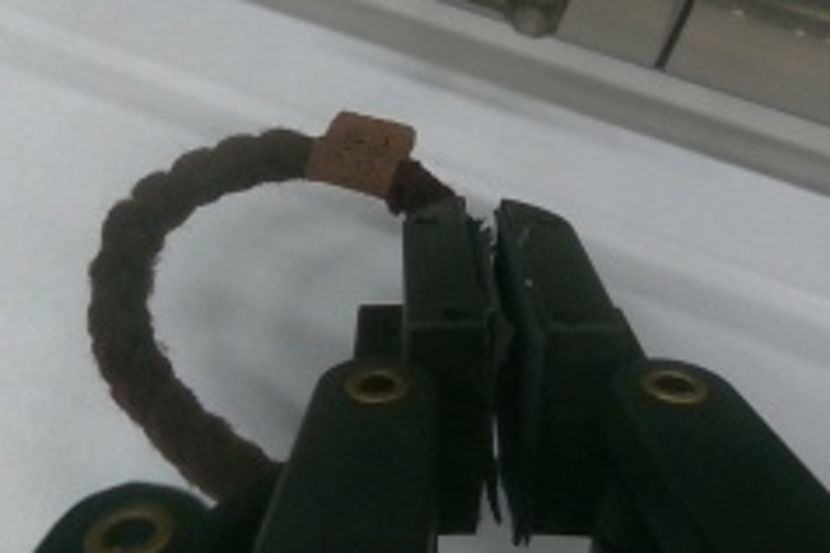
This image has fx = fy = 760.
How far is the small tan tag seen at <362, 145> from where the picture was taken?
10.4 cm

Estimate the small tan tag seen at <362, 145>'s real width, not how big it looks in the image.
1.2 cm

